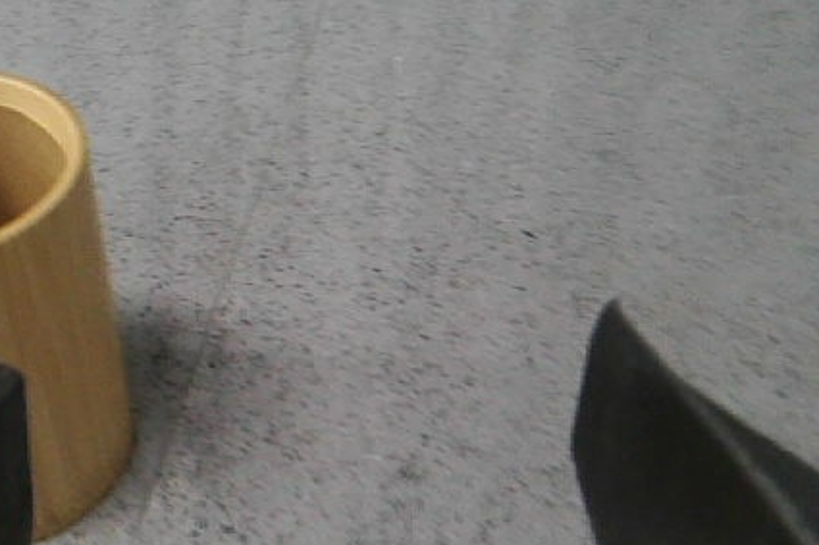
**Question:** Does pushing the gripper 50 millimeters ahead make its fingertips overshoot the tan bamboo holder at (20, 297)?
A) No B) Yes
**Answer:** A

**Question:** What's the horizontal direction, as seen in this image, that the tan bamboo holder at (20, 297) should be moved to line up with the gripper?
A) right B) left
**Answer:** A

